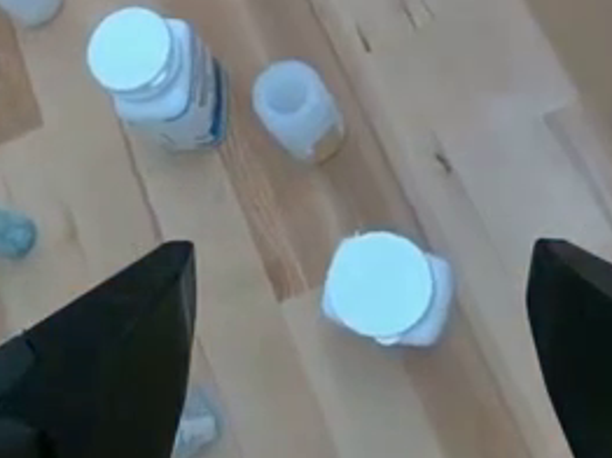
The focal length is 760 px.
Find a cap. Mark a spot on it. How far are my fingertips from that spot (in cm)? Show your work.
Where the fingertips would meet: pixel (372, 274), depth ≈ 10.9 cm
Cap: pixel (129, 54), depth ≈ 33.1 cm
Forward = object depth − fingertip depth = 33.1 − 10.9 = 22.2 cm
Right of the fingertips ≈ -8.5 cm
Down from the fingertips ≈ -5.8 cm
Distance = √(forward² + right² + down²) = √(22.2² + (-8.5)² + (-5.8)²) = 24.5 cm
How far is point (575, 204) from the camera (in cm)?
35.5
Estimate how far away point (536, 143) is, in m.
0.366
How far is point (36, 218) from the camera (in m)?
0.415
